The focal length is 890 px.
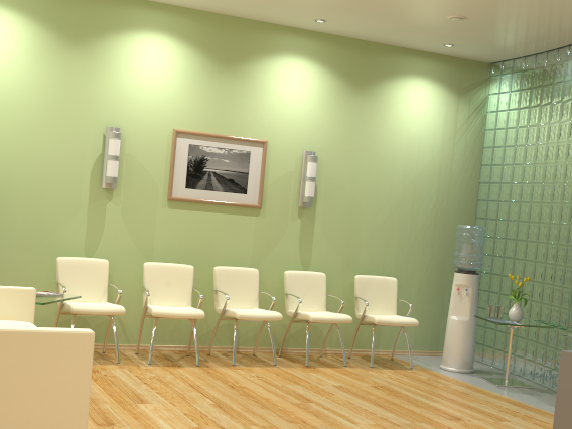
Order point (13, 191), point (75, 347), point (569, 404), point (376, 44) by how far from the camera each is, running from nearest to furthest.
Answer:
point (569, 404) < point (75, 347) < point (13, 191) < point (376, 44)

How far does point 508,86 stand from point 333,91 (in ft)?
6.56

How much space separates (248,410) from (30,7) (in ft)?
13.8

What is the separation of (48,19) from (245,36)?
1923 mm

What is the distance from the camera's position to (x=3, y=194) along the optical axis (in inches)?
318

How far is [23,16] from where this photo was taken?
8.09 m

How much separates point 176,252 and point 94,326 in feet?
3.53

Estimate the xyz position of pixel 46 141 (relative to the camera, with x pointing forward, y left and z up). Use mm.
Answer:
(8216, 2198, 669)

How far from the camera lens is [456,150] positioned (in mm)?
10093

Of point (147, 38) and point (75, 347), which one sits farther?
point (147, 38)

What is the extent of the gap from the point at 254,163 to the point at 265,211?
0.51 metres

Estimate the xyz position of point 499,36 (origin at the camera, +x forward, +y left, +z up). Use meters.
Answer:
(8.78, -2.07, 1.72)

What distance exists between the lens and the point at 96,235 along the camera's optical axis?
27.7ft

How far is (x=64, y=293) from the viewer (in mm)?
7794

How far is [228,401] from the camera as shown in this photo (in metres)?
6.74

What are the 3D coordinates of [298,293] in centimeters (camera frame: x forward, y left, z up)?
(910, -13, -81)

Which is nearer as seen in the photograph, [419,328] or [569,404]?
[569,404]

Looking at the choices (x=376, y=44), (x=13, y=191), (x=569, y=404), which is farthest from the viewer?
(x=376, y=44)

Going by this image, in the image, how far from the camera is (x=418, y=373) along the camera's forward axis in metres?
8.83

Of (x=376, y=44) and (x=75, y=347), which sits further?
(x=376, y=44)

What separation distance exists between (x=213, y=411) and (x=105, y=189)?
115 inches

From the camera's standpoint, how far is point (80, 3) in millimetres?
8295

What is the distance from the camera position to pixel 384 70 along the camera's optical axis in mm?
9659
